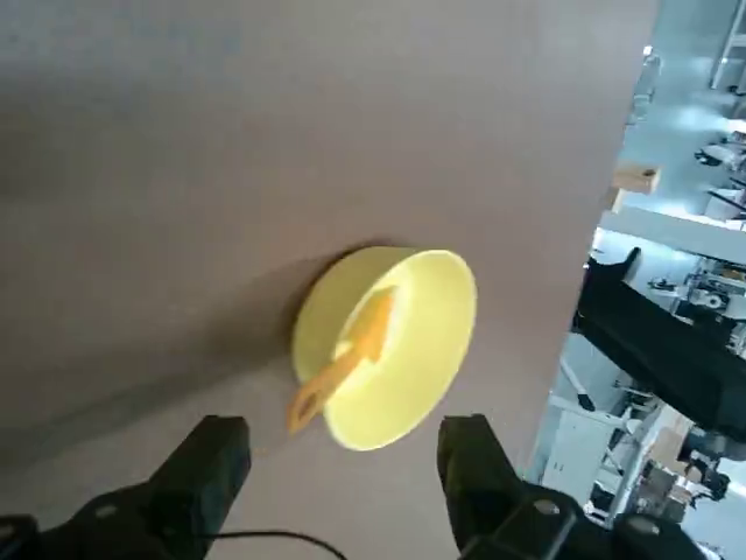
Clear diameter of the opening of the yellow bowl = 4.4 inches
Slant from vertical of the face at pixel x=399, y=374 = 23 degrees
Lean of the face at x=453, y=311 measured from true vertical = 21 degrees
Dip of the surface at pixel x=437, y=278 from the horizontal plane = 73 degrees
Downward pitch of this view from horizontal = 40 degrees
